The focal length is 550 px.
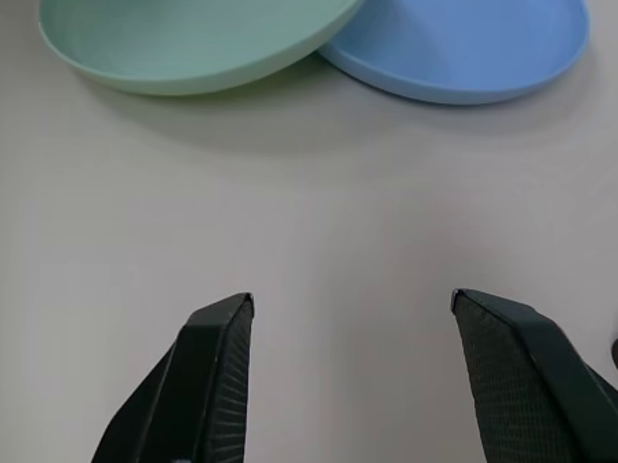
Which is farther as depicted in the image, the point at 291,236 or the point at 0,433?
the point at 291,236

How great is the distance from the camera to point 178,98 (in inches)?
10.70

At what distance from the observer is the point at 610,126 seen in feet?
0.991

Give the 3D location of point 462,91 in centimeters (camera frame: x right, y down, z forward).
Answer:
(7.6, -6.9, 27.4)

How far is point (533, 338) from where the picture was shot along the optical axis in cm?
7.5

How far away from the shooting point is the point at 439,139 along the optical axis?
0.277 meters

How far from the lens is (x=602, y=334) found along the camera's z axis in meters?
0.230

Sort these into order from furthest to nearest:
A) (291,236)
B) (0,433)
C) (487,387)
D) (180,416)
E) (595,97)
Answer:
(595,97) → (291,236) → (0,433) → (487,387) → (180,416)

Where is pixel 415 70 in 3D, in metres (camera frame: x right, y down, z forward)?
(0.057, -0.086, 0.299)

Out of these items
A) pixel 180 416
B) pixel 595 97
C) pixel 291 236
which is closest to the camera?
pixel 180 416

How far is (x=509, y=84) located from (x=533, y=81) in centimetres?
1.8

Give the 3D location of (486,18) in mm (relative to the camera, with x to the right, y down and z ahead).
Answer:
(106, -128, 336)

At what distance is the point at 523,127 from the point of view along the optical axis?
291mm

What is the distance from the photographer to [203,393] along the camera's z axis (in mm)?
66

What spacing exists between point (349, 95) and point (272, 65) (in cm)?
5.5

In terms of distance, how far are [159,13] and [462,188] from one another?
7.34 inches

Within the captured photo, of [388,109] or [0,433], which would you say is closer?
[0,433]

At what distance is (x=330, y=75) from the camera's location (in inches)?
11.49

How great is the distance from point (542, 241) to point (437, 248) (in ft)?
0.169

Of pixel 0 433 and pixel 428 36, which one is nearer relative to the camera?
pixel 0 433

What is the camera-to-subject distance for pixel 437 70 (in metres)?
0.301

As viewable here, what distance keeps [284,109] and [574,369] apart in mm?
225

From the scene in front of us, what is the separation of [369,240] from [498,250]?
59 mm
